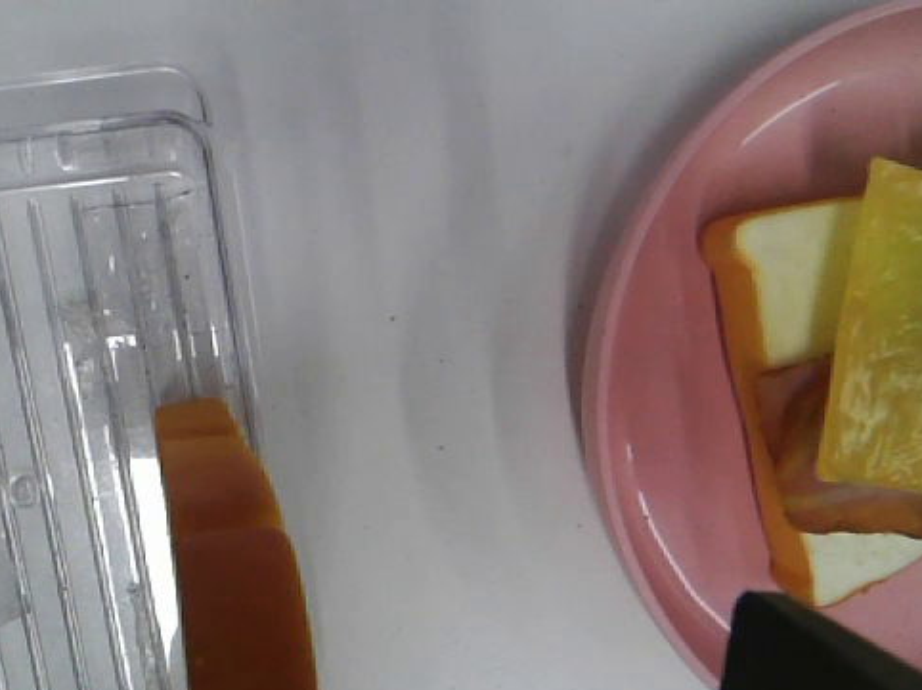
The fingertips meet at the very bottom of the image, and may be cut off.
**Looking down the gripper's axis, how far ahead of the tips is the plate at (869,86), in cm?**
Approximately 17.2 cm

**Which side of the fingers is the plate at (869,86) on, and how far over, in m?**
Right 0.146 m

